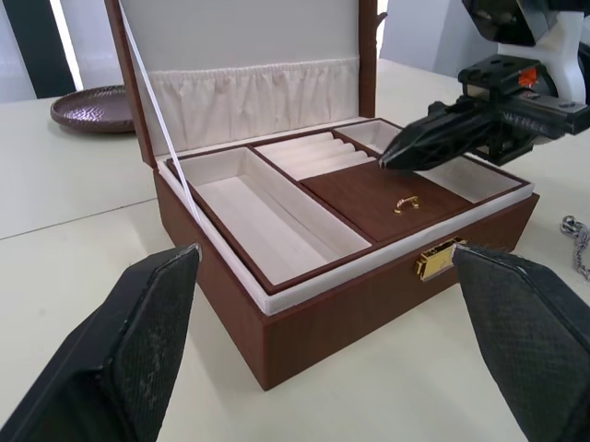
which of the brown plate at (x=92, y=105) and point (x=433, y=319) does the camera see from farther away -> the brown plate at (x=92, y=105)
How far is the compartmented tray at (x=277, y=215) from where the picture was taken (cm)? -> 24.3 centimetres
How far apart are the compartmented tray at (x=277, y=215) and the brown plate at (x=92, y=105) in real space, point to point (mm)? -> 407 millimetres
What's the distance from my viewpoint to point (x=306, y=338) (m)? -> 0.175 metres
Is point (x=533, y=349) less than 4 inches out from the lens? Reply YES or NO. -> YES
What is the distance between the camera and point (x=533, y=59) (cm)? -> 20.9 centimetres
